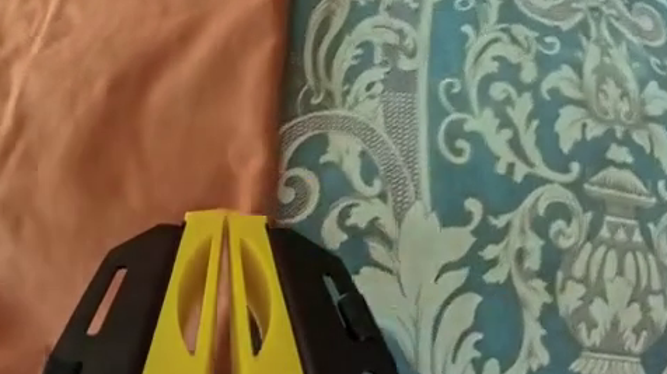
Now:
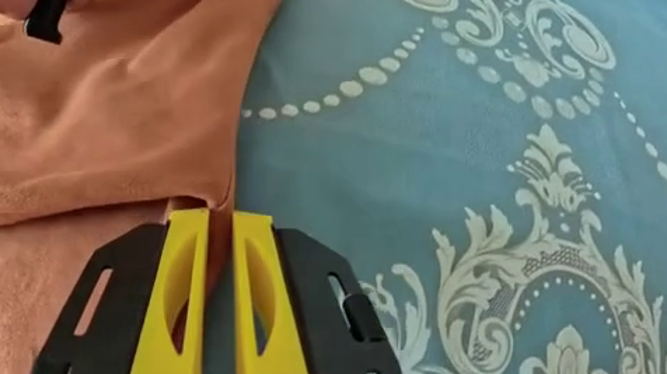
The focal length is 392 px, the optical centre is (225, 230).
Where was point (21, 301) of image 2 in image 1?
out of view
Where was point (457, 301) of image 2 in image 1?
out of view
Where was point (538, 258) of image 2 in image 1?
out of view
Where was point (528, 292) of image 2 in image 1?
out of view
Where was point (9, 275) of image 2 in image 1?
out of view
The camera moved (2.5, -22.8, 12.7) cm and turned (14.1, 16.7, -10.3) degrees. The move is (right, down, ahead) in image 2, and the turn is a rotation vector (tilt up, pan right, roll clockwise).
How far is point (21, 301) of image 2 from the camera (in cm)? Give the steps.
In image 1: out of view, so can't triangulate
Estimated depth ≈ 23.9 cm
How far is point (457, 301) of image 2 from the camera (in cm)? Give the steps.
In image 1: out of view, so can't triangulate
Estimated depth ≈ 20.8 cm
